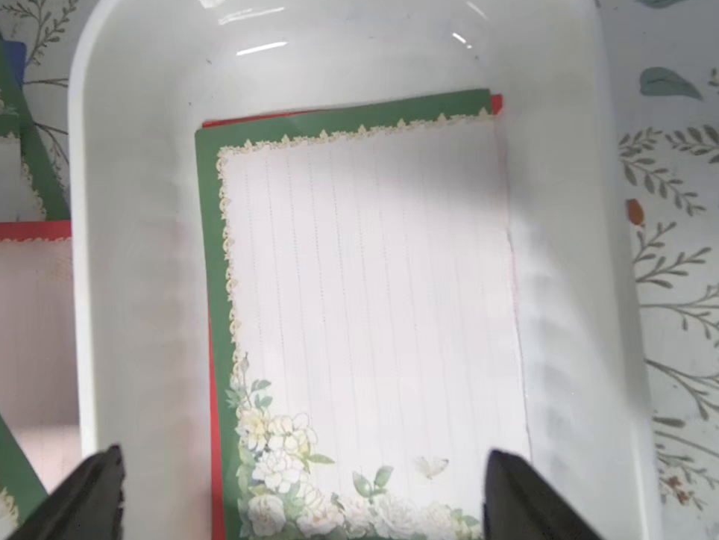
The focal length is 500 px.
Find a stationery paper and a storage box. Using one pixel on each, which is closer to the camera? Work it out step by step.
Stationery paper: at (366, 313), depth: about 20.5 cm
Storage box: at (91, 251), depth: about 16.7 cm
Compare the depths: 16.7 < 20.5
Closer: storage box
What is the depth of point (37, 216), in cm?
23.3
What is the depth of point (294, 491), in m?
0.206
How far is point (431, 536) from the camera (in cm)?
19.5
